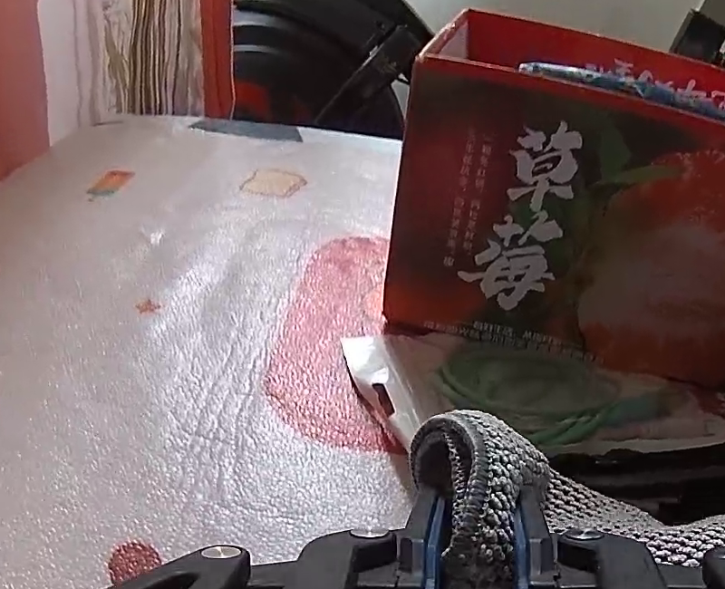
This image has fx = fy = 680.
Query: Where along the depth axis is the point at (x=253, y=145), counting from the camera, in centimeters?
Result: ~53 cm.
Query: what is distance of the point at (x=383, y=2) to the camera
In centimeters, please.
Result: ~89 cm.
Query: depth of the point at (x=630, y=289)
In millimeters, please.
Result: ~287 mm.
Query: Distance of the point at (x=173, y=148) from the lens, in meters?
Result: ~0.51 m.
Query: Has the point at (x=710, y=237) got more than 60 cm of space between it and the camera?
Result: No.
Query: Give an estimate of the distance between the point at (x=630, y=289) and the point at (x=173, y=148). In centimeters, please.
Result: ~37 cm.
